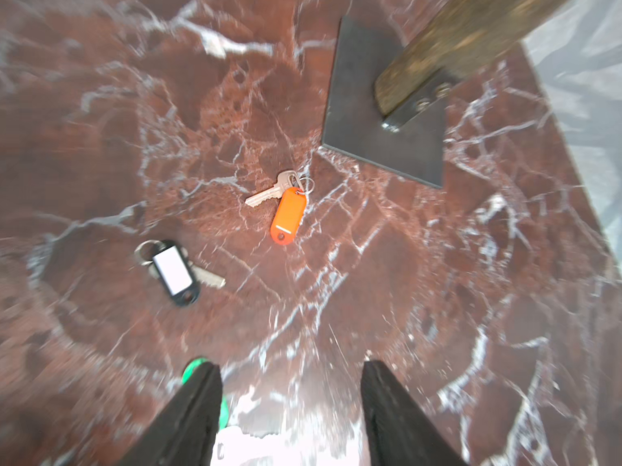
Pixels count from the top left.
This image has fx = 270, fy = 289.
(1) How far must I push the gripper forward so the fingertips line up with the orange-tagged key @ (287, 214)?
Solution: about 149 mm
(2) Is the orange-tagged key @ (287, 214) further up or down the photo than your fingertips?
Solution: up
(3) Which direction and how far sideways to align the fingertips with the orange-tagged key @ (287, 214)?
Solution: left by 3 mm
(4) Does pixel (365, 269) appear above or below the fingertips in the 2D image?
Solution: above
